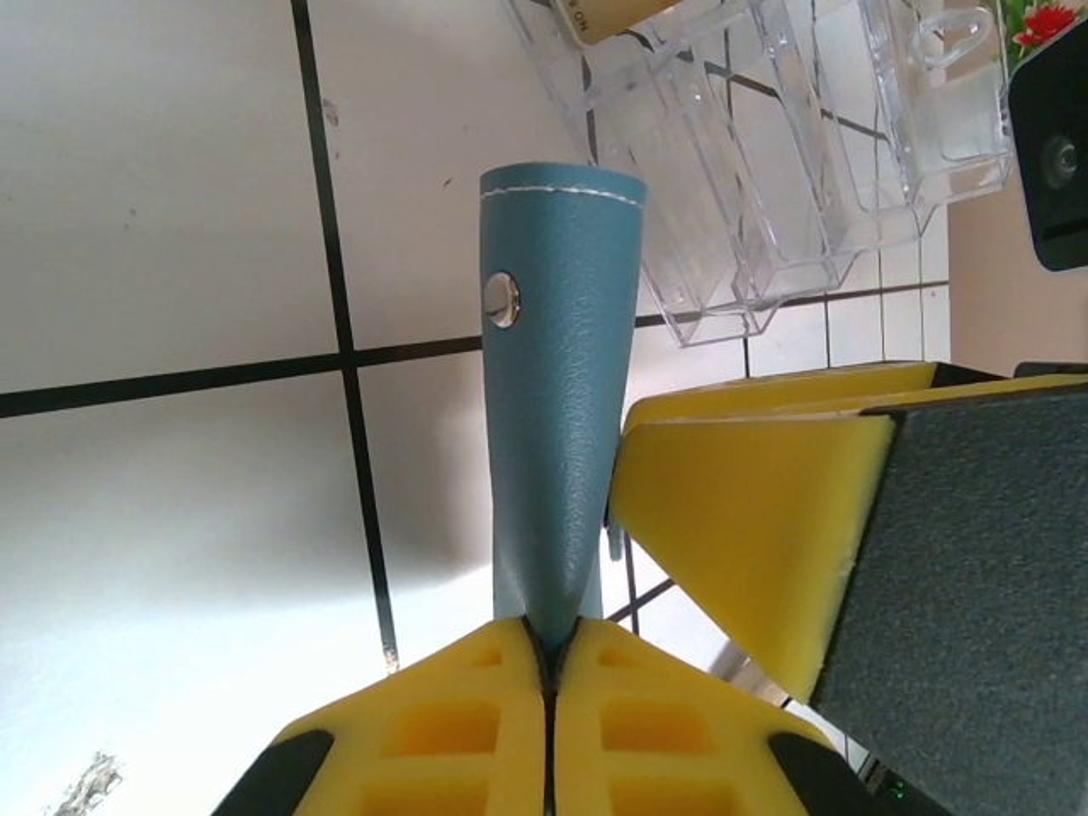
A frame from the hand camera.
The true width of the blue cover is 0.7 in.
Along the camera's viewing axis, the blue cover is 3.0 in out.
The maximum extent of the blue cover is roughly 2.2 in.
